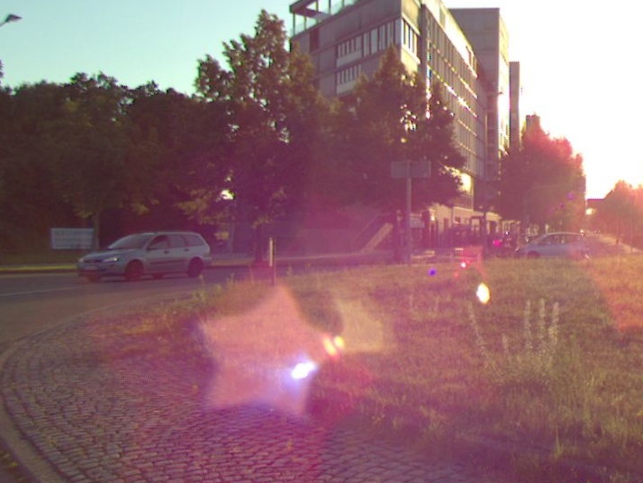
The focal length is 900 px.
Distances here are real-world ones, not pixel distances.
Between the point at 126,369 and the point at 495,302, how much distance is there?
568 centimetres

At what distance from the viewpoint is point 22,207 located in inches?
3029

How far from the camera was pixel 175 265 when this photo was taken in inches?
1195

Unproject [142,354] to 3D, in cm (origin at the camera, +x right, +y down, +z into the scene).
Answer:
(-184, 117, 1046)

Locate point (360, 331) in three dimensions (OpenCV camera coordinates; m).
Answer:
(0.46, 0.97, 10.24)

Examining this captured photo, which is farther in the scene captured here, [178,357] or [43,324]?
[43,324]

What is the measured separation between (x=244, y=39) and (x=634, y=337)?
46199 millimetres

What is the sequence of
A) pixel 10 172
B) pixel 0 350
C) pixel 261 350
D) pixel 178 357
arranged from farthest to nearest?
1. pixel 10 172
2. pixel 0 350
3. pixel 178 357
4. pixel 261 350

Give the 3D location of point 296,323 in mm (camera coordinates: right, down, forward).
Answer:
(-264, 993, 11723)

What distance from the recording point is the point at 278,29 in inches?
2023

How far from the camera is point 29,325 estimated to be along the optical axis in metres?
15.8

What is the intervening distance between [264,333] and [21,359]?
254 centimetres

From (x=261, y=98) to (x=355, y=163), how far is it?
7.14 metres

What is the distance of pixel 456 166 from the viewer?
54170mm

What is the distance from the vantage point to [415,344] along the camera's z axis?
9.29 meters

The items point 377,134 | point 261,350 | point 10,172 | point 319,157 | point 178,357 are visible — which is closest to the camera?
point 261,350

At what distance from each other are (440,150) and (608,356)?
47.2 m

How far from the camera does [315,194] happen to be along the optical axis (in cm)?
4985

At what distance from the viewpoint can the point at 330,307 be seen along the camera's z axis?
45.7ft

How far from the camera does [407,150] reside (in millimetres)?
57107

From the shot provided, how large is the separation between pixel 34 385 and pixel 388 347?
10.4 ft

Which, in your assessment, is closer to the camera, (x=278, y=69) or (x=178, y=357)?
(x=178, y=357)

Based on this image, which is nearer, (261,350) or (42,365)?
(261,350)
